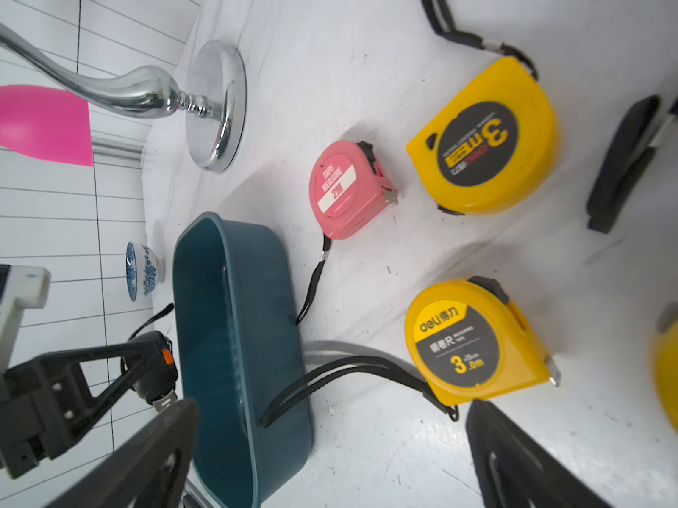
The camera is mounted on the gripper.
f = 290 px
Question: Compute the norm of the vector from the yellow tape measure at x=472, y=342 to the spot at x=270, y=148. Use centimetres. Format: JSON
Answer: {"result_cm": 25.5}

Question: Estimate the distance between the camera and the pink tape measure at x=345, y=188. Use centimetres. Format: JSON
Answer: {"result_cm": 19.5}

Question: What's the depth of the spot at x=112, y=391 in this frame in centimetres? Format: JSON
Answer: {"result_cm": 19.8}

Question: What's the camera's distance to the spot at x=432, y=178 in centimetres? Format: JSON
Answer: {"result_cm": 14.5}

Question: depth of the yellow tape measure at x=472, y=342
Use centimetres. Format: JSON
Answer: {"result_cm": 13.3}

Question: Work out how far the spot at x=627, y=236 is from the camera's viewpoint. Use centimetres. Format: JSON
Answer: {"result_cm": 11.5}

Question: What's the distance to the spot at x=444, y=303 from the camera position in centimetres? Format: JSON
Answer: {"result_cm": 14.0}

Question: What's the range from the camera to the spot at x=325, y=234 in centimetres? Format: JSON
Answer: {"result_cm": 21.5}

